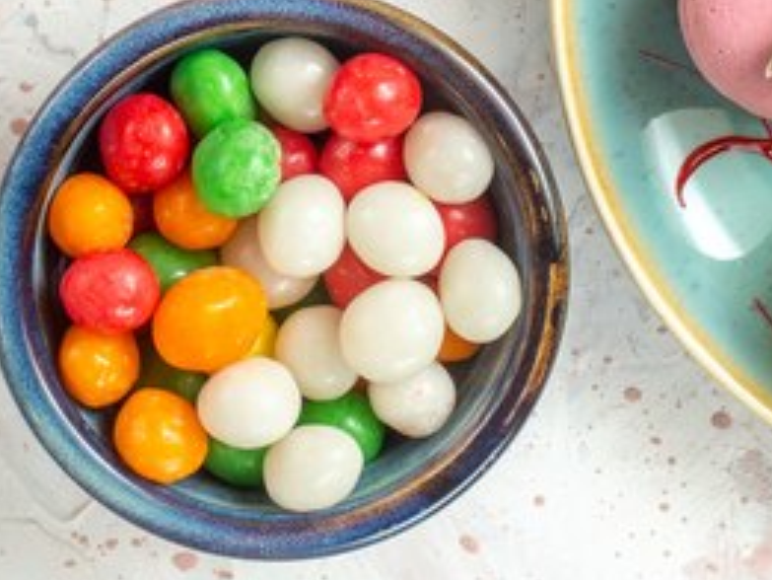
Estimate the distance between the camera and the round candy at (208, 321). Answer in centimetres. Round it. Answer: 50 centimeters.
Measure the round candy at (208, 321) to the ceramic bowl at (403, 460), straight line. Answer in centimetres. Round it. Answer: 5 centimeters.
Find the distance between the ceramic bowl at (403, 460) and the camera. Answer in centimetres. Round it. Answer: 52 centimeters.
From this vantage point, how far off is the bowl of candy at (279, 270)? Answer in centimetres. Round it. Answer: 52 centimeters.
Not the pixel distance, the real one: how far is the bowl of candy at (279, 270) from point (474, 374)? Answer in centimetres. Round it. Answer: 4 centimeters.
